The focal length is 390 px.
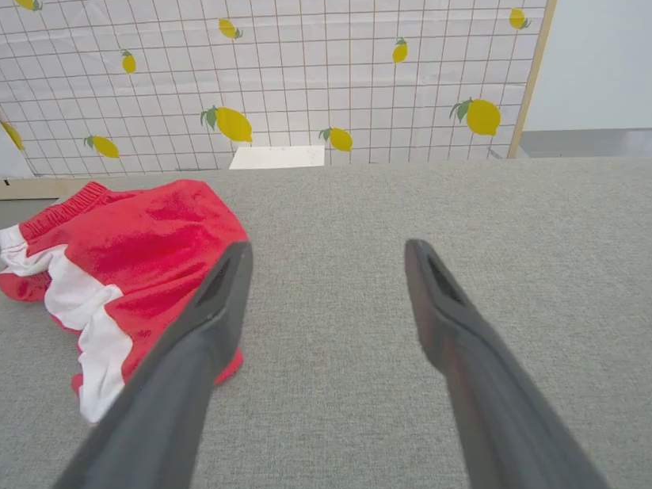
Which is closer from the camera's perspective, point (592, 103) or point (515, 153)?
point (515, 153)

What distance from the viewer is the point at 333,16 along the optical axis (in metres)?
0.761

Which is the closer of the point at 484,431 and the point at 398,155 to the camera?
the point at 484,431

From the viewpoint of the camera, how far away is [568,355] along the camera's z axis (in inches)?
9.42

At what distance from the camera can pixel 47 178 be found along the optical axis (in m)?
1.028

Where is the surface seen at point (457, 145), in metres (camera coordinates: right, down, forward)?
(0.325, -0.248, 0.949)

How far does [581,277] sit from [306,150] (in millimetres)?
737

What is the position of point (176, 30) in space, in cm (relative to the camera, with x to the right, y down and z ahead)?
(-31.6, -45.4, 77.6)

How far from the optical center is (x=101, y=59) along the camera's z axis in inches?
32.14

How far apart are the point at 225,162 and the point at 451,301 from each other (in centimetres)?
97.5

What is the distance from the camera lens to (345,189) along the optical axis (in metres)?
0.399

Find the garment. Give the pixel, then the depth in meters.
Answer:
(141, 247), 0.267 meters

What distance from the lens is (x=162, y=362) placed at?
0.228 ft

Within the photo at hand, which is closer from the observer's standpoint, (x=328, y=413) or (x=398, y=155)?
(x=328, y=413)

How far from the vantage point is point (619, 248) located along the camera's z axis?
0.309 meters

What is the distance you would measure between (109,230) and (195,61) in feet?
2.318

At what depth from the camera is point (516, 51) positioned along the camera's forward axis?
0.803 meters

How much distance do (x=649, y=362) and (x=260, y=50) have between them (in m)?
0.825
